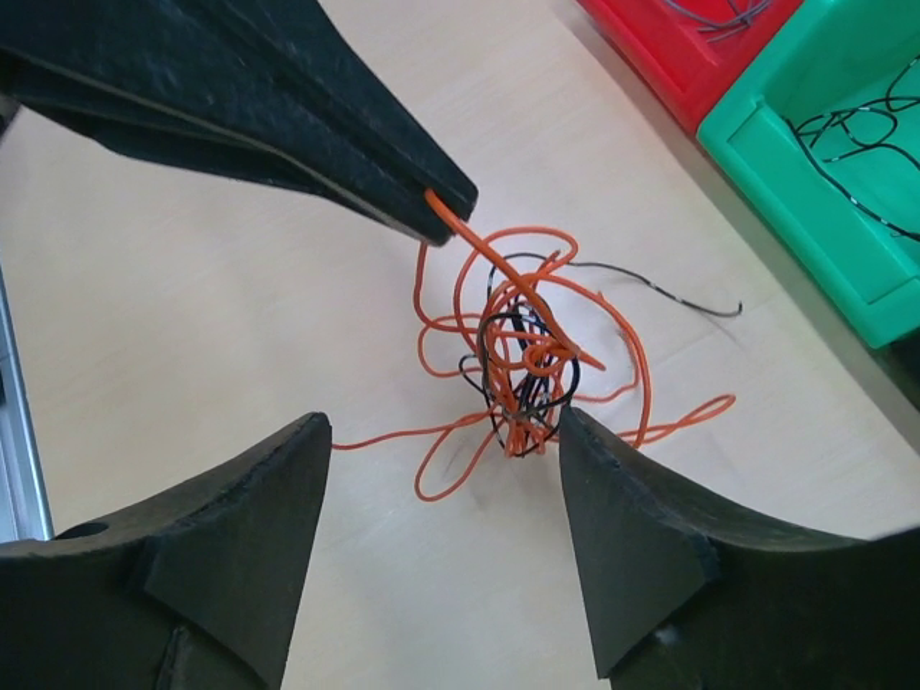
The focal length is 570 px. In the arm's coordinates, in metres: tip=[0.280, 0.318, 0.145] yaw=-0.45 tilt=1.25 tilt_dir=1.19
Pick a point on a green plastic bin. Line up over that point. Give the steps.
Green plastic bin: at (838, 53)
Going straight down, the gripper lands at: (506, 483)
Offset right in the picture ~ 0.152 m
Offset up in the picture ~ 0.159 m
Picture right, in the arm's axes = (cos(yaw), sin(yaw)) = (cos(-0.45), sin(-0.45)) = (0.900, -0.435)
Picture up, in the arm's axes = (-sin(yaw), cos(yaw)) = (0.435, 0.900)
Move = offset right * picture right + offset up * picture up = 0.152 * (0.900, -0.435) + 0.159 * (0.435, 0.900) = (0.206, 0.077) m
Target = tip + move = (0.280, 0.318) + (0.206, 0.077) = (0.486, 0.395) m
Distance to move = sqrt(0.206**2 + 0.077**2) = 0.220 m
Already lined up (within 0.02 m)? 0.220 >= 0.02, so no
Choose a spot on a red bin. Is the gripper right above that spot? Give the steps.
Red bin: at (692, 63)
Going straight down, the gripper lands at: (506, 483)
Offset right in the picture ~ 0.098 m
Offset up in the picture ~ 0.172 m
Picture right, in the arm's axes = (cos(yaw), sin(yaw)) = (cos(-0.45), sin(-0.45)) = (0.900, -0.435)
Picture up, in the arm's axes = (-sin(yaw), cos(yaw)) = (0.435, 0.900)
Move = offset right * picture right + offset up * picture up = 0.098 * (0.900, -0.435) + 0.172 * (0.435, 0.900) = (0.163, 0.112) m
Target = tip + move = (0.280, 0.318) + (0.163, 0.112) = (0.443, 0.430) m
Distance to move = sqrt(0.163**2 + 0.112**2) = 0.198 m
Lined up (within 0.02 m)? 0.198 >= 0.02, so no
